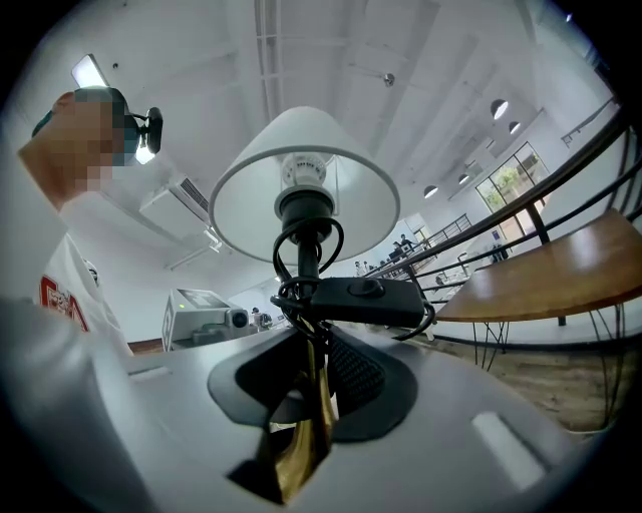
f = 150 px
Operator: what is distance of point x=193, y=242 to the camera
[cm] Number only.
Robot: 234.9
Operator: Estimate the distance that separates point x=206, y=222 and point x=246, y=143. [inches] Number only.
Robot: 54.1
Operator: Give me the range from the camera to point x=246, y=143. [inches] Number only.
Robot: 72.8
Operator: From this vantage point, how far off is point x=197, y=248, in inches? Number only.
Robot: 101.2
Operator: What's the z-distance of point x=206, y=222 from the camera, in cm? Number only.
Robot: 205.4
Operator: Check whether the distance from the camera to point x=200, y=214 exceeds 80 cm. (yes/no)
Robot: Yes.
